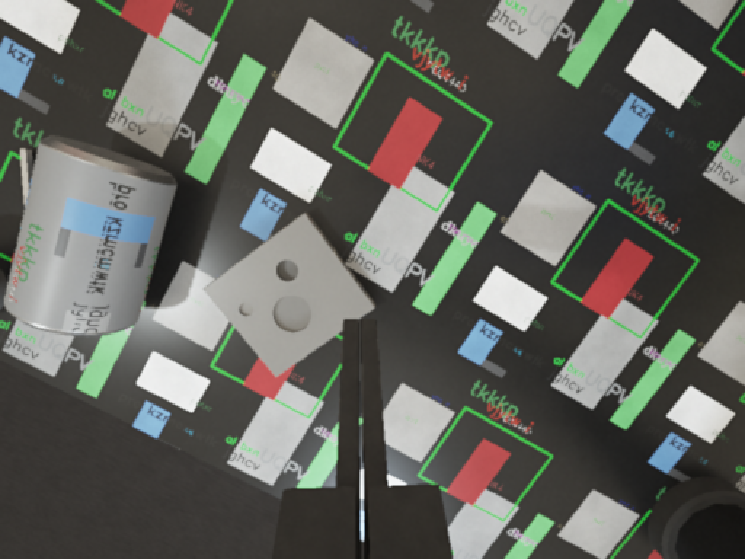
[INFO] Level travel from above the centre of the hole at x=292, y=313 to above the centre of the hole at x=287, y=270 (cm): 3
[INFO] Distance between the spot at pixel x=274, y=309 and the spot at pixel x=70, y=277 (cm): 13
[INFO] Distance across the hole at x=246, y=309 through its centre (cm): 1
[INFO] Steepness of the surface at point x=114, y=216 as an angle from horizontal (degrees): 40
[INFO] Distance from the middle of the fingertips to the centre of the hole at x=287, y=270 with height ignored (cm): 5
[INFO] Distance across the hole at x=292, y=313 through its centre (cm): 3
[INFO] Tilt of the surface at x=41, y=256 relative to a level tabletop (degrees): 7
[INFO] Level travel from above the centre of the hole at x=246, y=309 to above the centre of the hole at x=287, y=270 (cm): 4
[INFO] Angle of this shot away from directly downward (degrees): 11
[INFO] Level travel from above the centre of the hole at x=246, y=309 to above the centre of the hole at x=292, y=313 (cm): 3
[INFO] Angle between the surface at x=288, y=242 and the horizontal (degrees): 0
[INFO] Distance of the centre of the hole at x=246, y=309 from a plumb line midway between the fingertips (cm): 9
